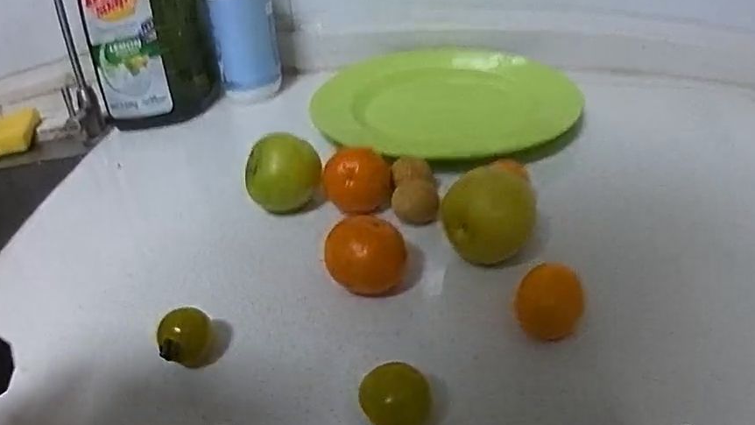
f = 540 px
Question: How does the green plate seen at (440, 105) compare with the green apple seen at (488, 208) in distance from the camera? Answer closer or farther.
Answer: farther

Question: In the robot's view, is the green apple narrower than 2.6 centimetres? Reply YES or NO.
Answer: NO

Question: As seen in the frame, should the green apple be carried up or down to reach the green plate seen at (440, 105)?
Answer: up

